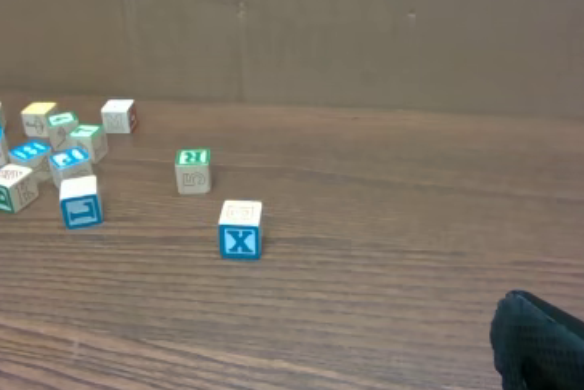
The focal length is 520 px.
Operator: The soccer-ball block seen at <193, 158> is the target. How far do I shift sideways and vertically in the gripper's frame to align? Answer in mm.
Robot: 47 mm left, 150 mm down
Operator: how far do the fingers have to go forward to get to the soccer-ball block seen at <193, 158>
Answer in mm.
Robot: 340 mm
